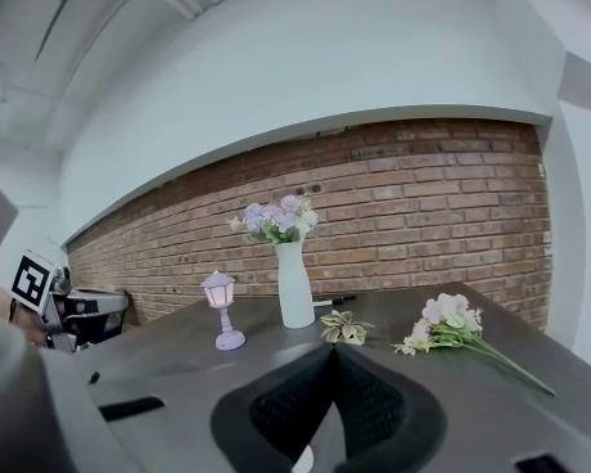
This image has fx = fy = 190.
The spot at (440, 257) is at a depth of 61 cm.
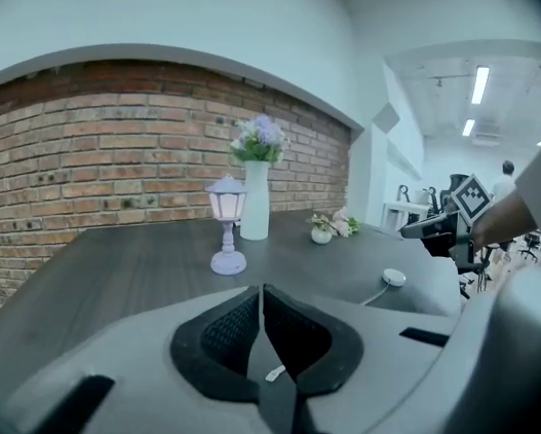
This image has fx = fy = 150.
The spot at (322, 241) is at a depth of 46 cm.
